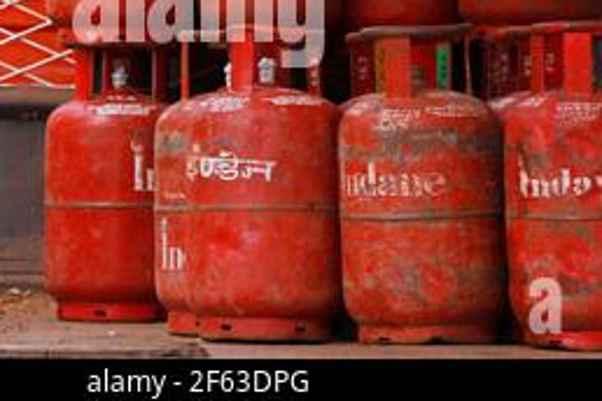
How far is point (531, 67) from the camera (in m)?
6.547
